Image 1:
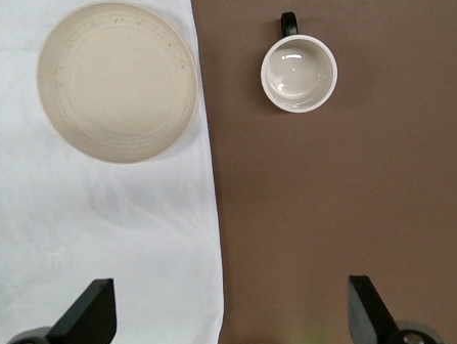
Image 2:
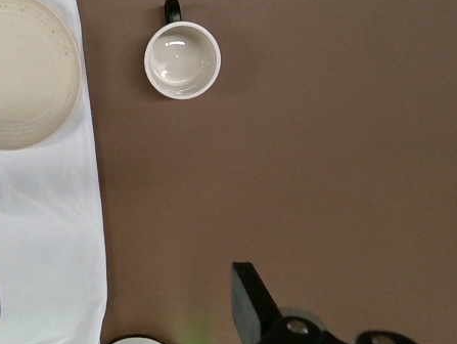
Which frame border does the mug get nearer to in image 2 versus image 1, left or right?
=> left
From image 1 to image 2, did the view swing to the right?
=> yes
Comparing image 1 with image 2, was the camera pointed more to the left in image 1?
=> yes
